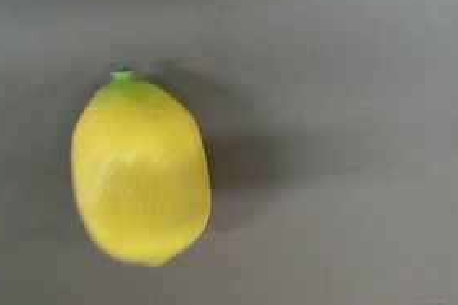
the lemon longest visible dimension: 85 millimeters
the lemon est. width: 59 millimeters
